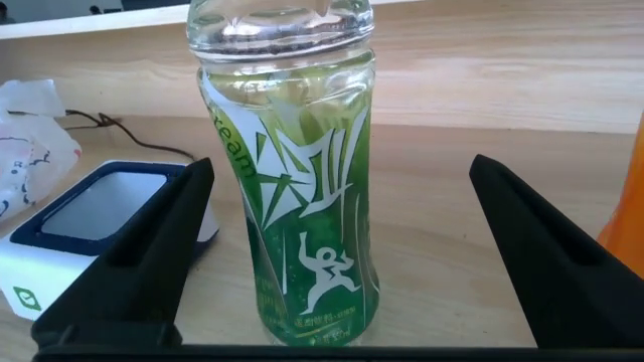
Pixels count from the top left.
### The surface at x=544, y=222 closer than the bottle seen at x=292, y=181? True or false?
true

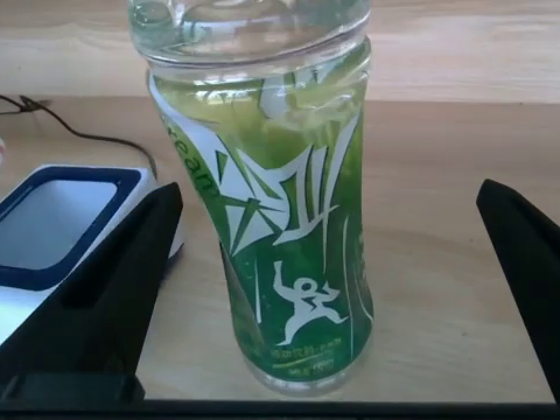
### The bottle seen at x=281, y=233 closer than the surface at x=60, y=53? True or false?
true

